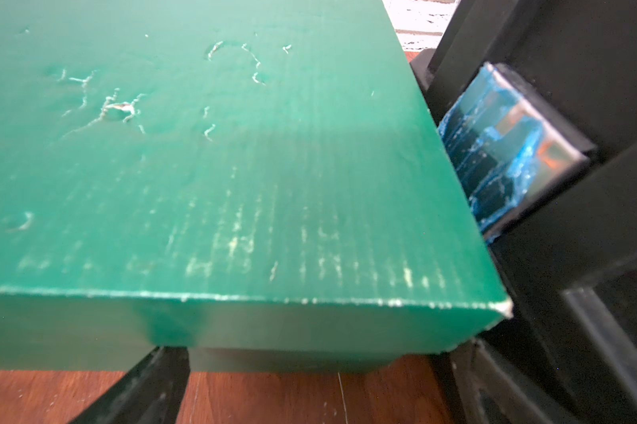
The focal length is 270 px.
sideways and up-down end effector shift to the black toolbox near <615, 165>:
73 mm right and 64 mm up
